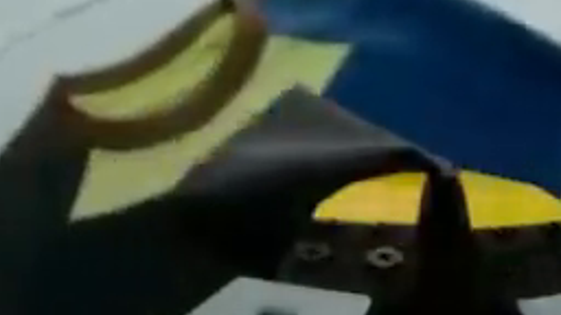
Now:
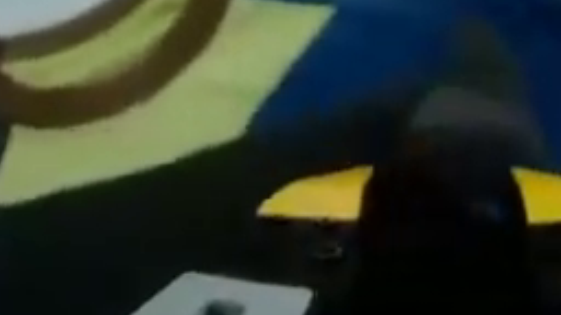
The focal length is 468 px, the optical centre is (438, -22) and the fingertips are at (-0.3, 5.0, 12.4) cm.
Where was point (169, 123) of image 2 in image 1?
[222, 146]
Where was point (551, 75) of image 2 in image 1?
[520, 100]
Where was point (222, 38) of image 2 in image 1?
[260, 73]
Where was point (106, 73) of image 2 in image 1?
[166, 104]
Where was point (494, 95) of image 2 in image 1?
[474, 122]
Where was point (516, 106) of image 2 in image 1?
[488, 129]
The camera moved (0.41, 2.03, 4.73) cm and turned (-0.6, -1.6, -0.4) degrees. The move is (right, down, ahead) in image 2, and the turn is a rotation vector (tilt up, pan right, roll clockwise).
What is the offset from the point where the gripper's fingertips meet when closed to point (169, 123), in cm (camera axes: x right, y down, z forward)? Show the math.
Match in image 1: (222, 146)
Lens distortion: too large to triangulate
Depth ≈ 13.5 cm
Right of the camera ≈ -9.2 cm
Down from the camera ≈ 5.0 cm
From the fingertips = (right, down, depth) - fingertips = (-9.2, 5.0, 13.5) - (-0.3, 5.0, 12.4) = (-8.9, 0.0, 1.1) cm
Between the fingers? no
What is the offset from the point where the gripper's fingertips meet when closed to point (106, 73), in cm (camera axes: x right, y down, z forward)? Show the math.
Match in image 1: (166, 104)
Lens distortion: too large to triangulate
Depth ≈ 14.4 cm
Right of the camera ≈ -12.8 cm
Down from the camera ≈ 3.7 cm
From the fingertips = (right, down, depth) - fingertips = (-12.8, 3.7, 14.4) - (-0.3, 5.0, 12.4) = (-12.5, -1.3, 2.0) cm
Between the fingers? no
